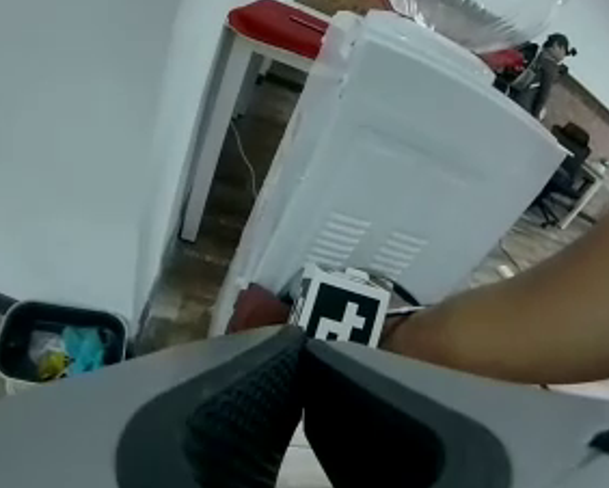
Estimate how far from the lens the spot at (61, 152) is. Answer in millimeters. 371
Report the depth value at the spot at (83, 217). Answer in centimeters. 45
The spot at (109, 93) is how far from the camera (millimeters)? 322
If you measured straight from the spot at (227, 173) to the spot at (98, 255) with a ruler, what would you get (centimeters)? 96
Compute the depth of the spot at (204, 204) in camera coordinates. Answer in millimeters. 971
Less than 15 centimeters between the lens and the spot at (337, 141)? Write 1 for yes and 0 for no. 0
